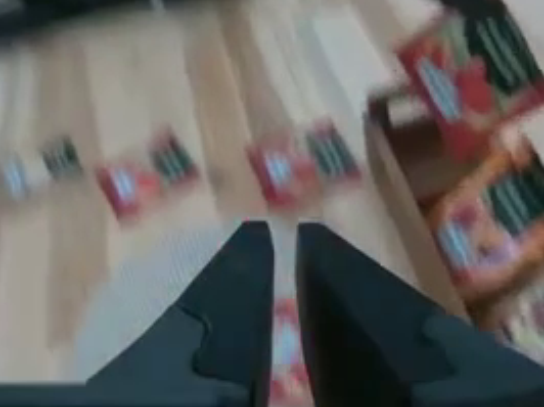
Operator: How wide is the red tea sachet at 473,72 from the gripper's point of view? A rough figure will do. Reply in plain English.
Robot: Approximately 6cm.
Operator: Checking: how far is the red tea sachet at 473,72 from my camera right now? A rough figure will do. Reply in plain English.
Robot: The red tea sachet at 473,72 sits about 31cm away.
